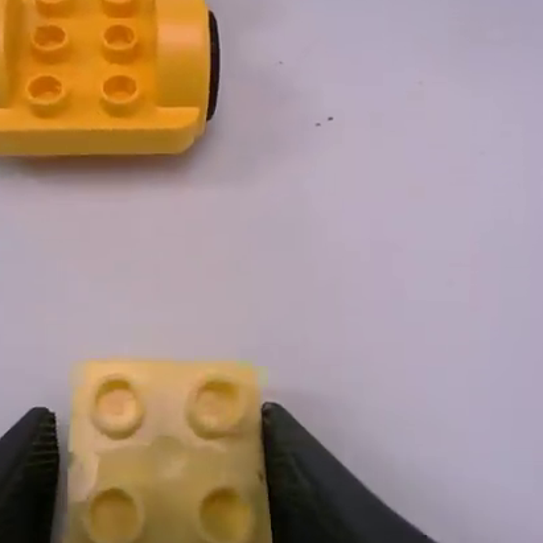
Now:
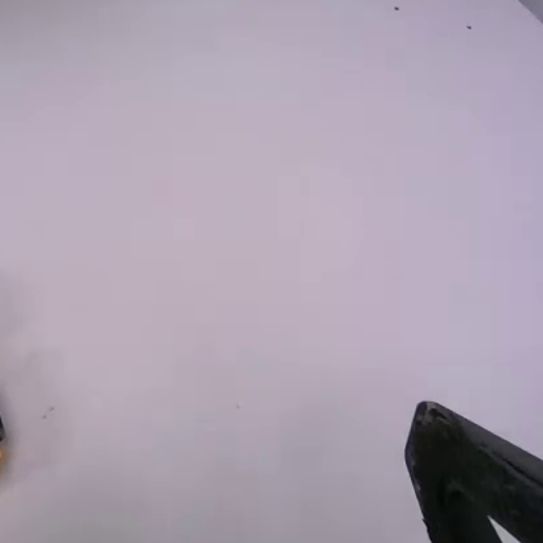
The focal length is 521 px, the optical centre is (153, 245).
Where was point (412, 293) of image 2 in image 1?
out of view
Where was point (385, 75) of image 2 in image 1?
out of view
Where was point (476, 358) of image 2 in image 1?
out of view
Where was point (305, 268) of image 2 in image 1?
out of view
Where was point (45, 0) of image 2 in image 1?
out of view
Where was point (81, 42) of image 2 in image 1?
out of view
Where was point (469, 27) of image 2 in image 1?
out of view
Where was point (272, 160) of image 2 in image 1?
out of view
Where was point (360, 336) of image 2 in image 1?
out of view
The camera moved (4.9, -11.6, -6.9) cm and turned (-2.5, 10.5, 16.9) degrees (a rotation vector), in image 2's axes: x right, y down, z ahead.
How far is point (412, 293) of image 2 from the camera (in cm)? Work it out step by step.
Same point in image 1: out of view, so can't triangulate
Estimated depth ≈ 24.7 cm
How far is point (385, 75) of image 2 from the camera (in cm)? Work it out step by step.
Same point in image 1: out of view, so can't triangulate
Estimated depth ≈ 30.9 cm
